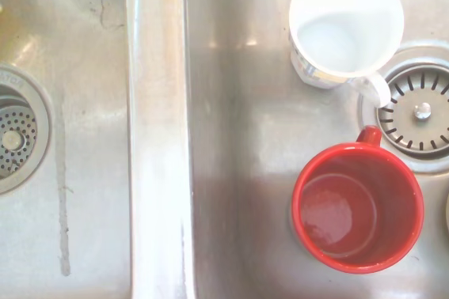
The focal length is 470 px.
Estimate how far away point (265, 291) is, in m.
0.418
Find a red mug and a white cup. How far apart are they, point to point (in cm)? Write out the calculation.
Red mug: pixel (359, 212), depth ≈ 42.6 cm
White cup: pixel (346, 28), depth ≈ 40.6 cm
Gap in the image plane ≈ 15.9 cm
Depth gap = 42.6 − 40.6 = 2.0 cm
Total distance = √(gap in the image plane² + depth gap²) = √(15.9² + 2.0²) = 16.0 cm
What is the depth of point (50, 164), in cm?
43.5
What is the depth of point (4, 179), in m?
0.436
